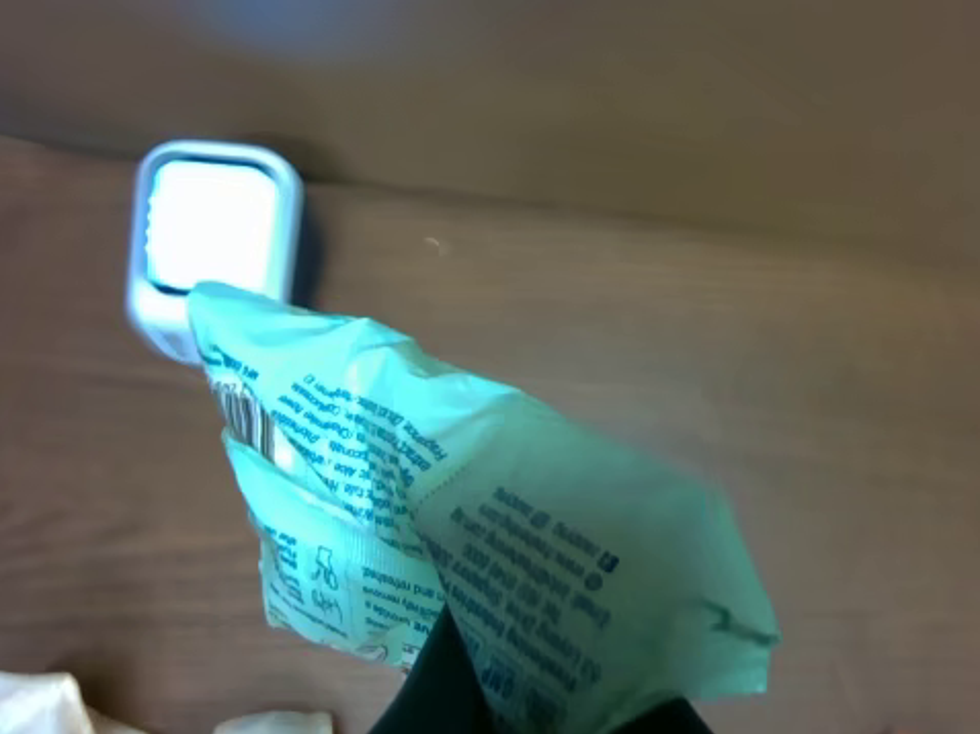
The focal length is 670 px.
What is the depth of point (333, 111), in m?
0.403
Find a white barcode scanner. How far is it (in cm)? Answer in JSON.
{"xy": [216, 197], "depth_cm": 40.0}
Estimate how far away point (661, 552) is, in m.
0.072
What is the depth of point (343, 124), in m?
0.412
